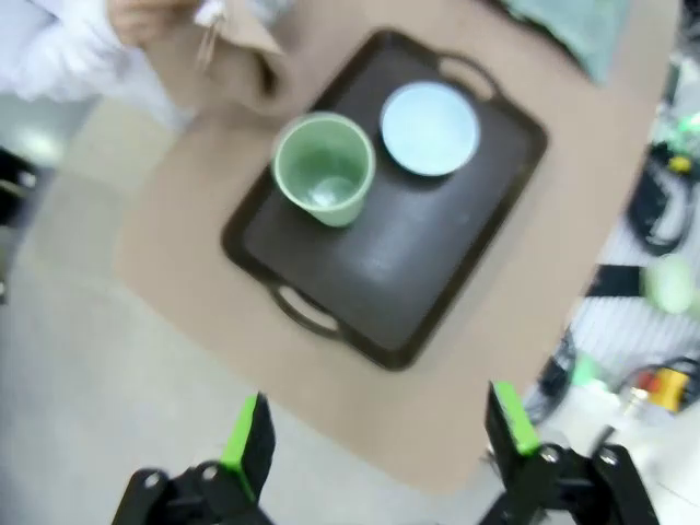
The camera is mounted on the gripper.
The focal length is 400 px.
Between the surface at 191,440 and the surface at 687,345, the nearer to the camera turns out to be the surface at 687,345.
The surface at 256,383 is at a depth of 1.6 feet.
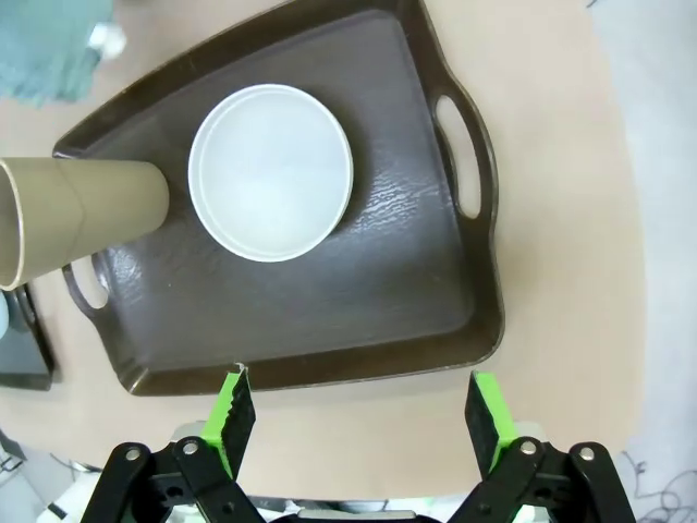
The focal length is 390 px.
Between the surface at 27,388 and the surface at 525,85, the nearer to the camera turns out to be the surface at 525,85.
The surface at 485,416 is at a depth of 0.4 feet.
